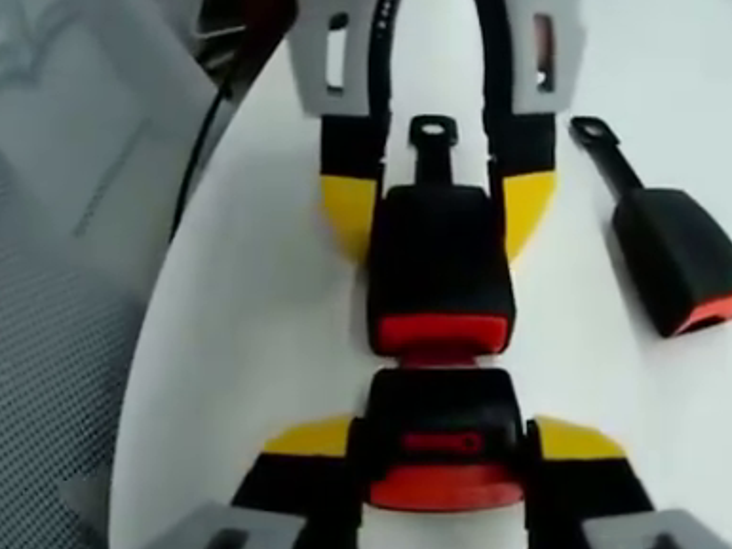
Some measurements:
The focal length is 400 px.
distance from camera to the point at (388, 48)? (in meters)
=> 0.120 m
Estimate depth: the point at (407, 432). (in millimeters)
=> 111 mm
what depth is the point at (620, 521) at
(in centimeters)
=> 5.2 cm
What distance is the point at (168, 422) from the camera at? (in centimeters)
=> 14.4 cm
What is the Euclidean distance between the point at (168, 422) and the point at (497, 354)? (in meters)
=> 0.134 m
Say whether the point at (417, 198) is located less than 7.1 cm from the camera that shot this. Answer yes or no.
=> no
